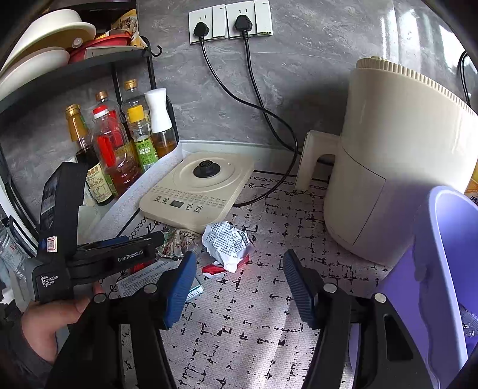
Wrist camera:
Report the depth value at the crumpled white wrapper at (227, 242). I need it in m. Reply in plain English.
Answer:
Along the camera's viewing axis, the crumpled white wrapper at (227, 242) is 0.204 m out.
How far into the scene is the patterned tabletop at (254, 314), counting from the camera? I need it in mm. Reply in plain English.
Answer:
The range from the camera to the patterned tabletop at (254, 314) is 187 mm.
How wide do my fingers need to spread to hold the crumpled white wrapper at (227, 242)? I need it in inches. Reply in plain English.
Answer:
The real width of the crumpled white wrapper at (227, 242) is roughly 2.3 in.
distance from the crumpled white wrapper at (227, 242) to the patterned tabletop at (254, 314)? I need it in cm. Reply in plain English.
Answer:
The Euclidean distance from the crumpled white wrapper at (227, 242) to the patterned tabletop at (254, 314) measures 9.2 cm.
